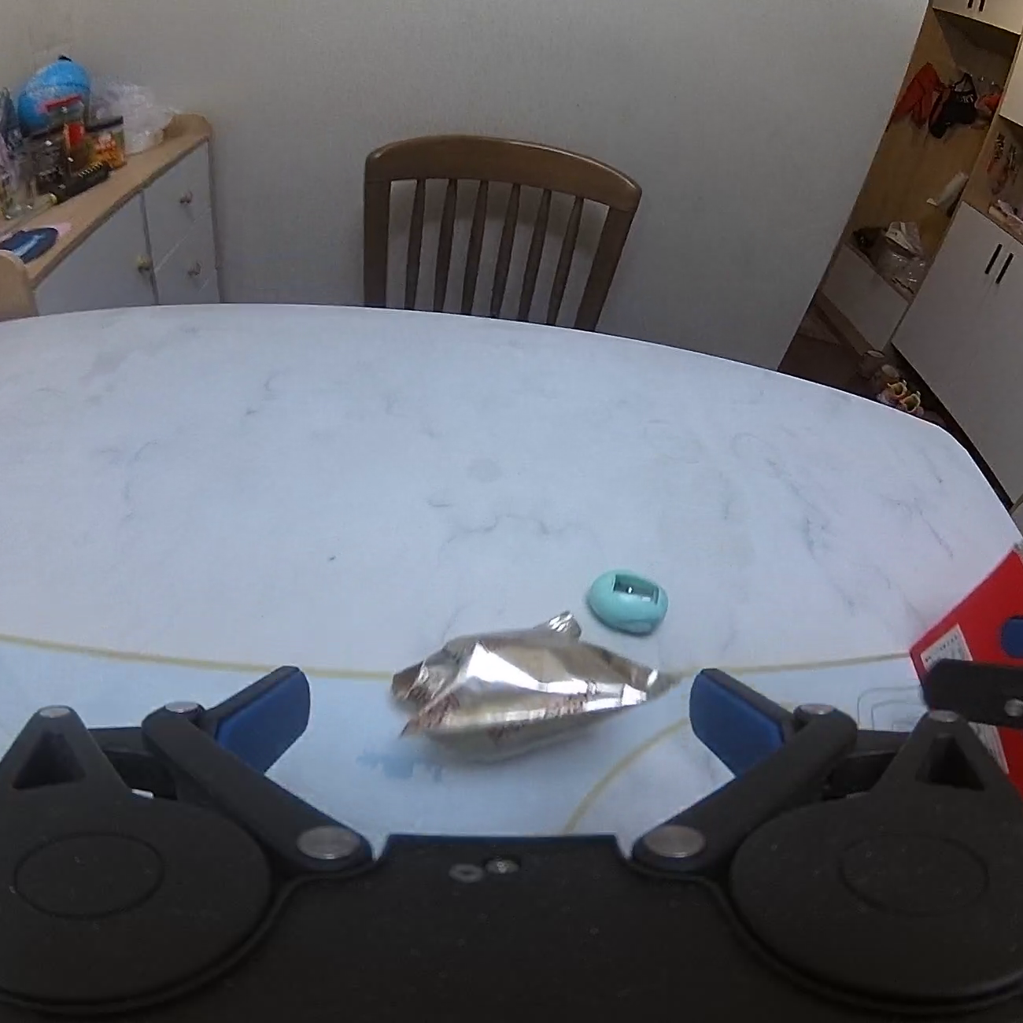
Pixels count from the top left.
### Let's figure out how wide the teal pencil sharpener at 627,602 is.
Maybe 4.0 cm.

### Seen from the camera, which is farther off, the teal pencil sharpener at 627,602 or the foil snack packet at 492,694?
My answer is the teal pencil sharpener.

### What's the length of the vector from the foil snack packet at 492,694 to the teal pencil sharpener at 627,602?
About 10.5 cm.

